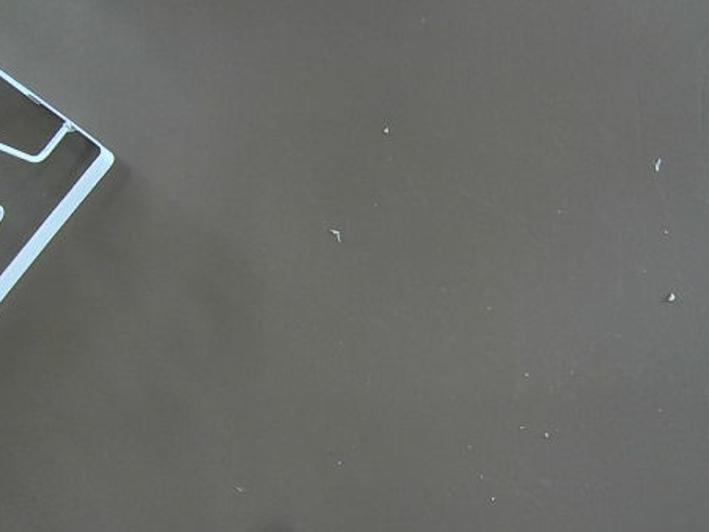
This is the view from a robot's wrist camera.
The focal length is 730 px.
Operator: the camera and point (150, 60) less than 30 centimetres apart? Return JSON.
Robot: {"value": false}
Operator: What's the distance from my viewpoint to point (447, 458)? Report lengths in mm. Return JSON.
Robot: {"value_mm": 367}
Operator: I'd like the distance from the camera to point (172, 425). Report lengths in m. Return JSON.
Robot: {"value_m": 0.380}
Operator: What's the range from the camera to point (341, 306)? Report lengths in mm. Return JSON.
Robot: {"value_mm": 383}
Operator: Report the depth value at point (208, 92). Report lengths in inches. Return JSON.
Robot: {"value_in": 16.0}
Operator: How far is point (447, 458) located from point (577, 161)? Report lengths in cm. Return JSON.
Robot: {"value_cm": 17.1}
